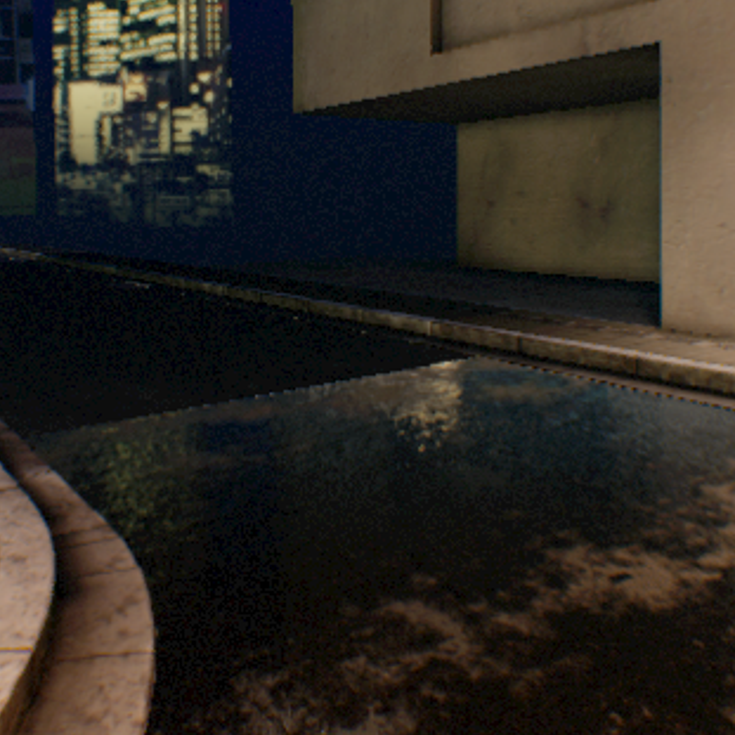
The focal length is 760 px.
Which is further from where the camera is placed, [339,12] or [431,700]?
[339,12]

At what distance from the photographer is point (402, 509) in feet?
14.6

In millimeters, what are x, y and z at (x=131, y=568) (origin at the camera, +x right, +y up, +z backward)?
(-1121, -906, -3682)

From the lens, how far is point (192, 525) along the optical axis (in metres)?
4.17

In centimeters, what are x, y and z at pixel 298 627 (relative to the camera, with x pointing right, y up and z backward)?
(-29, -101, -327)

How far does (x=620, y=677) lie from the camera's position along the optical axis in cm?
303

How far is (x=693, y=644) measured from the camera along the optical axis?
3253 mm

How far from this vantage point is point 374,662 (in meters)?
3.06

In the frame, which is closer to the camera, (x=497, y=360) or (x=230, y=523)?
(x=230, y=523)

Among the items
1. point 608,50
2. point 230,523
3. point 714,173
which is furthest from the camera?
point 608,50

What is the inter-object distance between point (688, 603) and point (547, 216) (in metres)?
12.8

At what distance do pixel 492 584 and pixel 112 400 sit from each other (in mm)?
4144

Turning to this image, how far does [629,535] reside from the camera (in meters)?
4.19

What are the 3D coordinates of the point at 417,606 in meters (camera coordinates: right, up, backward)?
(0.19, -0.96, -3.46)

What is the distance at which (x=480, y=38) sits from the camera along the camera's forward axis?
10.7 meters

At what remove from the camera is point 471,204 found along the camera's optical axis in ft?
55.6

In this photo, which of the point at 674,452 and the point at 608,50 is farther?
the point at 608,50

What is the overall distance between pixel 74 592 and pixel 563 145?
1363 centimetres

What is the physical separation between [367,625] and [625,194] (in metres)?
12.5

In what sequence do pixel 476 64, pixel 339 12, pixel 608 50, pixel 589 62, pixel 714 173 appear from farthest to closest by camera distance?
pixel 339 12, pixel 476 64, pixel 589 62, pixel 608 50, pixel 714 173

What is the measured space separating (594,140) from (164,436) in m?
11.5

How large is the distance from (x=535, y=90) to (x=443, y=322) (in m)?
4.95

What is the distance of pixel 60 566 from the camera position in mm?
3666
